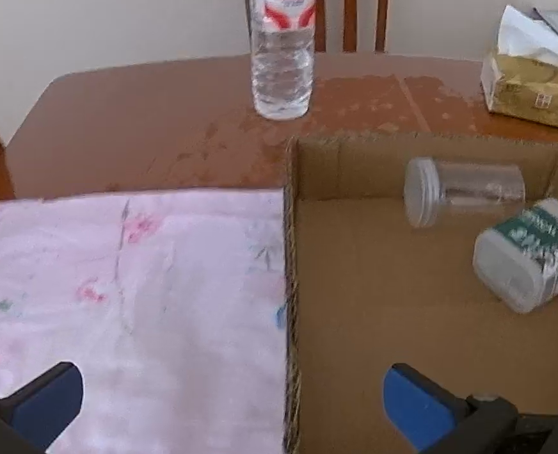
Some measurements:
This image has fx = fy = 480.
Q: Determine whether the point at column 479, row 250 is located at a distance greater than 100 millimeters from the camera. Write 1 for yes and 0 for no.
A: 1
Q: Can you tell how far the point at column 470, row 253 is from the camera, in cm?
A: About 34.6 centimeters from the camera.
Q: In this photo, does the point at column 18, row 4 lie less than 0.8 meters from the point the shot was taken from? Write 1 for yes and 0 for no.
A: 0
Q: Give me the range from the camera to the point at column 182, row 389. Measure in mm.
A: Roughly 280 millimeters.
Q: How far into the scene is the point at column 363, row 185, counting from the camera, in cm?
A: Maybe 38.2 centimeters.
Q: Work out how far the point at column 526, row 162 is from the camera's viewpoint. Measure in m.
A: I'd estimate 0.366 meters.
